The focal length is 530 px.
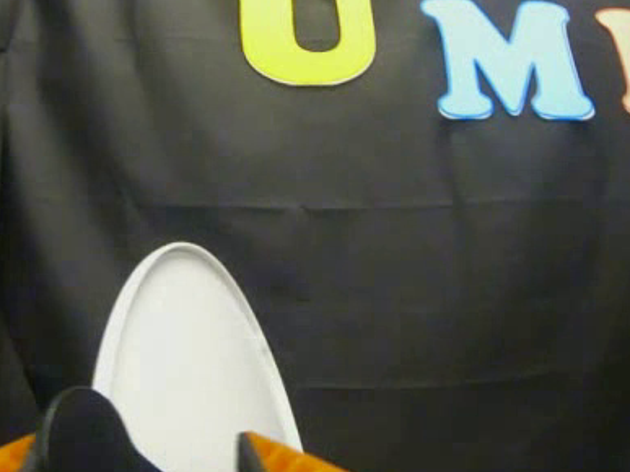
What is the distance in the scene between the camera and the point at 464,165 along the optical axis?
0.986 m

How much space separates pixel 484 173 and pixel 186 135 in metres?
0.575

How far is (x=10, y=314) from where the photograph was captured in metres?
0.895

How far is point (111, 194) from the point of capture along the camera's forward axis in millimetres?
953

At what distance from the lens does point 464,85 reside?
0.990 metres

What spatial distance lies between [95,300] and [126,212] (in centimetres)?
20.1

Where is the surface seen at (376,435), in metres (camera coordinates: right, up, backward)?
(0.142, -0.435, -0.971)

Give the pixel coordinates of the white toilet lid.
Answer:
(186, 375)

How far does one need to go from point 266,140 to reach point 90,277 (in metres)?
0.443

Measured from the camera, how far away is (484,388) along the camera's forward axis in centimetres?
98.3

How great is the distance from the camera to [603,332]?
0.998 meters

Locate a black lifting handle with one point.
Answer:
[105,469]

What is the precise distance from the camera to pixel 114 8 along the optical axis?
966 millimetres

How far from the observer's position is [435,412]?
97.7 centimetres

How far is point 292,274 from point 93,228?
1.266ft

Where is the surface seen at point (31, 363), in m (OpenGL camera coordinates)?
(-0.535, -0.298, -0.908)
